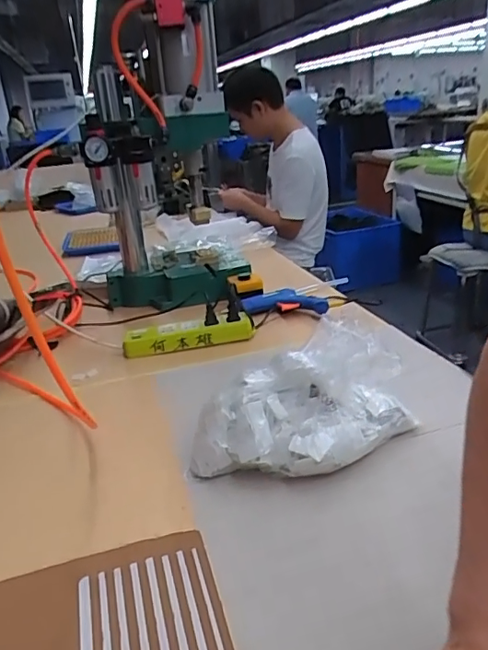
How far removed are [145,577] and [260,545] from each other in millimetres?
118

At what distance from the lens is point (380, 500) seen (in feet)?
1.860

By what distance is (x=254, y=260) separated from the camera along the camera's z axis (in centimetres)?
157.0

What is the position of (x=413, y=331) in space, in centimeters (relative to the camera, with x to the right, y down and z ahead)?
(89.7, 3.6, 271.1)

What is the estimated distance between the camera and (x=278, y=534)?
0.540m

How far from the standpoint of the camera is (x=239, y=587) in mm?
492

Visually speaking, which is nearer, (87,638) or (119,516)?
(87,638)

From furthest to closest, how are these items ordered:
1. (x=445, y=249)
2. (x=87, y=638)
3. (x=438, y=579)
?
(x=445, y=249)
(x=438, y=579)
(x=87, y=638)

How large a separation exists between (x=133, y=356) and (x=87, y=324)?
0.683 feet

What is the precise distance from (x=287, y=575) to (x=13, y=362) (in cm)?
67.5

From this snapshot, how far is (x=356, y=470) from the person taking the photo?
601 mm

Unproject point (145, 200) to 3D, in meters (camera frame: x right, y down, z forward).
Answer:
(-0.204, -0.257, 1.059)

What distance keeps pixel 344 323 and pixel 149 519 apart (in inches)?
13.40

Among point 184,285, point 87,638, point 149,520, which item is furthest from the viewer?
point 184,285

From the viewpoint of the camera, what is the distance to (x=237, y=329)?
96.4 cm

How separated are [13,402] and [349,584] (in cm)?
59.6

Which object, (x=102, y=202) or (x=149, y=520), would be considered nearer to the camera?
(x=149, y=520)

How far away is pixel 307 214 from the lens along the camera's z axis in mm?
1952

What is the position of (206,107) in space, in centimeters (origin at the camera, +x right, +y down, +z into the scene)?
(-7.7, -45.2, 106.5)

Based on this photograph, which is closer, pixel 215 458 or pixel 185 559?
pixel 185 559

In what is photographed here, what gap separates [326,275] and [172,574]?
71.10 inches

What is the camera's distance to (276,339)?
39.89 inches

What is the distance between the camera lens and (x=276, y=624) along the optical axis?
46.2 centimetres
